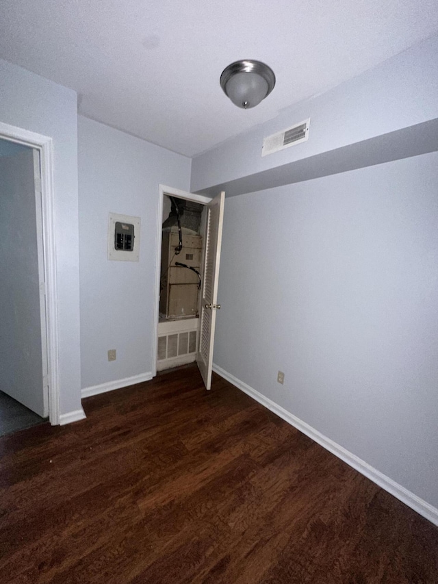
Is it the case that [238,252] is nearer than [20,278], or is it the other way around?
[20,278]

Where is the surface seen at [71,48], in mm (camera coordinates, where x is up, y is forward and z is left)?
(1281, 1267, 775)

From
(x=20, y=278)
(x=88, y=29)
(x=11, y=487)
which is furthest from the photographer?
(x=20, y=278)

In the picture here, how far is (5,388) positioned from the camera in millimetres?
2197

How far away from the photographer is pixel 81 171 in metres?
2.00

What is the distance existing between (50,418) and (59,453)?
36 cm

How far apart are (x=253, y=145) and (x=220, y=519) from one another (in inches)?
98.7

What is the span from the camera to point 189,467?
1.62 metres

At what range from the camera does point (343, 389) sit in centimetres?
180

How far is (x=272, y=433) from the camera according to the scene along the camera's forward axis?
201 cm

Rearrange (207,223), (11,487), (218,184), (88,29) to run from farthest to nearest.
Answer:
(207,223), (218,184), (11,487), (88,29)

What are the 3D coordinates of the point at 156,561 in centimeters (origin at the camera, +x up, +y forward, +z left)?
(-125, 112, 29)

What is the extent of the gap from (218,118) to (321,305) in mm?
1635

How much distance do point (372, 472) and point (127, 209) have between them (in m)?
2.84

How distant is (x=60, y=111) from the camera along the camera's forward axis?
159 cm

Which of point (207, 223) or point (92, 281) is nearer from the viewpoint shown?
point (92, 281)

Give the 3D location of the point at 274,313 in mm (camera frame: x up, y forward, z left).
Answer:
(-209, 2297, -532)

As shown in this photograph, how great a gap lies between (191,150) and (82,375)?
7.95ft

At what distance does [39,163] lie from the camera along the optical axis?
161 cm

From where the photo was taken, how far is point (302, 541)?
125 centimetres

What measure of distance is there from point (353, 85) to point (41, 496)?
2899 millimetres

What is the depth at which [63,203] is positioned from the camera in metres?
1.69

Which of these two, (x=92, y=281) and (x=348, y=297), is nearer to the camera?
(x=348, y=297)
